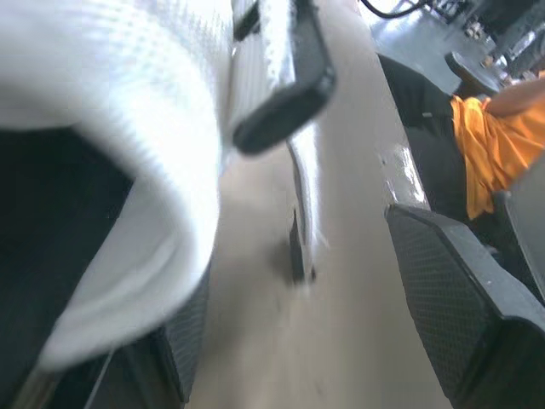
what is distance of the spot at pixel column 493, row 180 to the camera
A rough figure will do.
It's roughly 85cm from the lens.
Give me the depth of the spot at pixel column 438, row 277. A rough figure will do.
Its depth is about 7cm.
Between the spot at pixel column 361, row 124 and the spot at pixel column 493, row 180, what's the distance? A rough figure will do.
Roughly 82cm in a straight line.
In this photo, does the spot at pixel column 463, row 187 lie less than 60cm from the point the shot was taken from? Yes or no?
no
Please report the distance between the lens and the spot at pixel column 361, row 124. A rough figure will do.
Maybe 21cm.
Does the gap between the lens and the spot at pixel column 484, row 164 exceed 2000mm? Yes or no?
no
